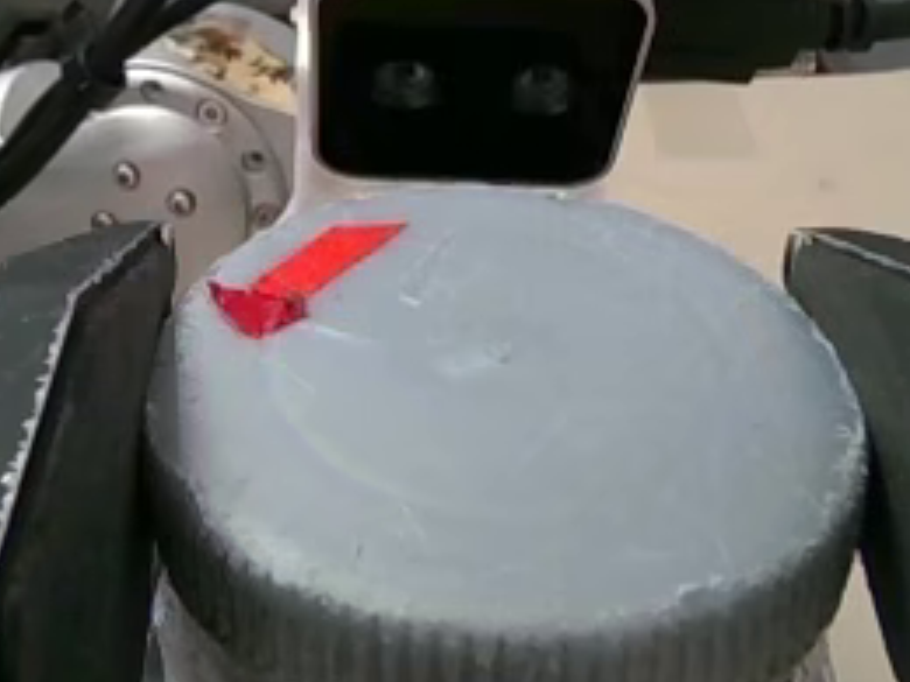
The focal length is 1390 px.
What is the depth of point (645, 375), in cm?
9.1
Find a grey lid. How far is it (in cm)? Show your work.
Position in the image: (519, 501)
Edges: (152, 468), (862, 468)
Span in the image = 862 - 152 = 710 px
Real span ≈ 4.3 cm
Depth = focal length × real span / span in the image = 1390 × 4.3 / 710 = 8.4 cm
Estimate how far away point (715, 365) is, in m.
0.092
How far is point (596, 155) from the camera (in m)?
0.179
